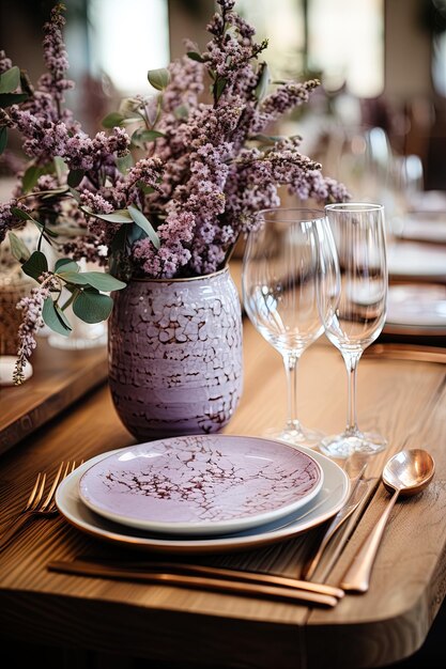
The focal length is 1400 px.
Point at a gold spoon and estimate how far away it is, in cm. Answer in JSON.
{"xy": [397, 483], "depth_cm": 124.0}
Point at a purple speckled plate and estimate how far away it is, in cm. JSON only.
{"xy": [201, 484], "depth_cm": 120.7}
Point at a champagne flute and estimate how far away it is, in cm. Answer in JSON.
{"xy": [355, 306], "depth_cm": 130.3}
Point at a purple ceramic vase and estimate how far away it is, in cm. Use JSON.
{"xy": [177, 354], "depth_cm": 132.2}
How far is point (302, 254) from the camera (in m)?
1.306
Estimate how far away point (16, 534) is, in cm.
118.1
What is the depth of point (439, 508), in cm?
120.4
